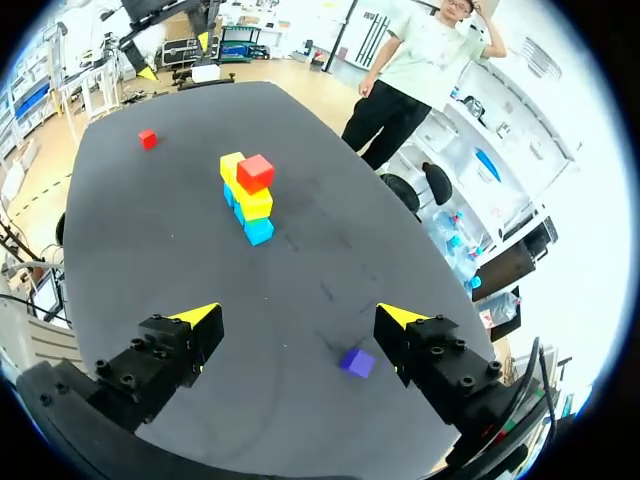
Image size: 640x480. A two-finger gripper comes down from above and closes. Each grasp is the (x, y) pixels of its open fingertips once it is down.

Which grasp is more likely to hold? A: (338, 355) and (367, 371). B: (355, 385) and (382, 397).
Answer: A

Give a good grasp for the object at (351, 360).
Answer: [[350, 334], [356, 392]]

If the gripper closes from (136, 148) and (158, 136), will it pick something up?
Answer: Yes

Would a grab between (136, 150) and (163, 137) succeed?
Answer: Yes

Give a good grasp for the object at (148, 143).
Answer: [[137, 146], [160, 137]]

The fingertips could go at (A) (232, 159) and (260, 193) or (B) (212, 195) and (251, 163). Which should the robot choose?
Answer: B

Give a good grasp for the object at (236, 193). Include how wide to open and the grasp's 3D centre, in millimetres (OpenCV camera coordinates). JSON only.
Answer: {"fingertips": [[217, 182], [283, 178]], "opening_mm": 81, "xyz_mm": [-66, -64, 243]}

